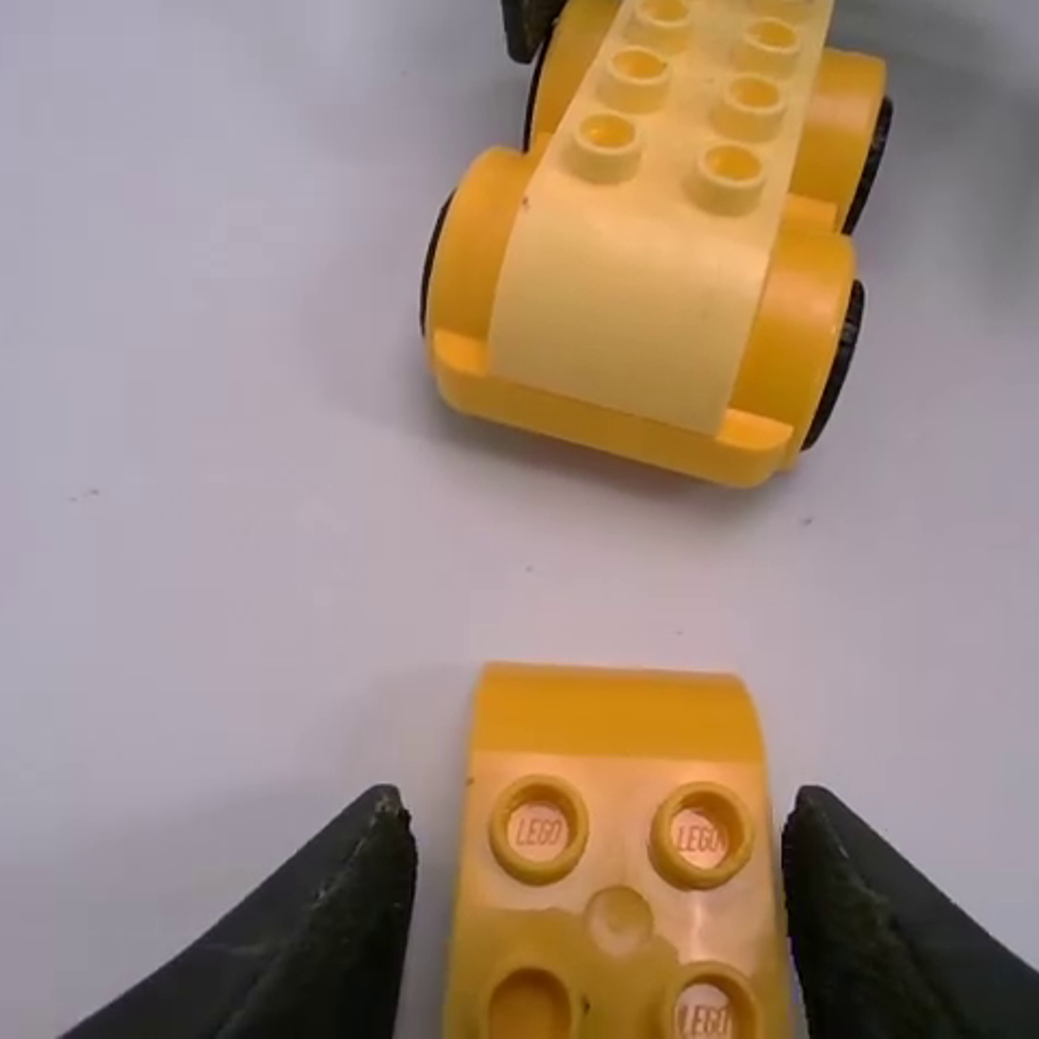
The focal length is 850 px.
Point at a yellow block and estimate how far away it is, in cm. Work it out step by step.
Location: (620, 908)
Opposite edges: (464, 851), (773, 851)
Span in pixels = 773 − 464 = 309 px
Actual span ≈ 3.1 cm
Depth = focal length × actual span ÷ span in pixels = 850 × 3.1 ÷ 309 = 8.5 cm
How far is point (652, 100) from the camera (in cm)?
11.5
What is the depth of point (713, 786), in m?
0.086
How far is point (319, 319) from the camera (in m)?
0.142
